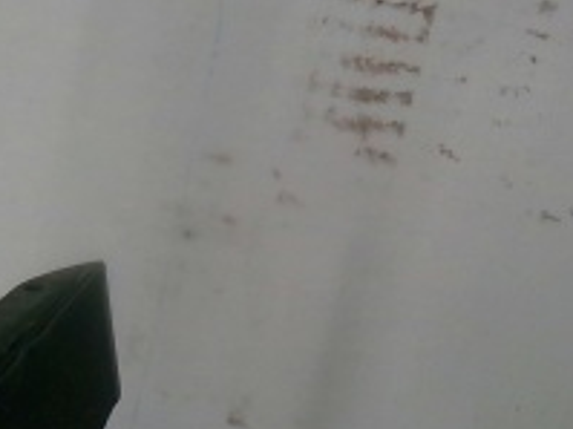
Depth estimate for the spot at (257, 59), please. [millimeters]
I'd estimate 241 millimetres.

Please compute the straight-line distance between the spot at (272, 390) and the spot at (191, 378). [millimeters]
Around 33 millimetres, point to point.

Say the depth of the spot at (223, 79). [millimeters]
The spot at (223, 79) sits about 243 millimetres away.

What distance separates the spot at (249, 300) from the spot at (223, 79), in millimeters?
I get 86 millimetres.

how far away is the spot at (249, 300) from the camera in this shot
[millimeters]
244 millimetres, roughly.

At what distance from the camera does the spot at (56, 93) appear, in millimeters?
I'd say 252 millimetres.

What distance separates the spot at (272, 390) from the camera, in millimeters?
About 244 millimetres from the camera.

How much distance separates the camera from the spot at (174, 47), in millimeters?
It's roughly 245 millimetres from the lens.

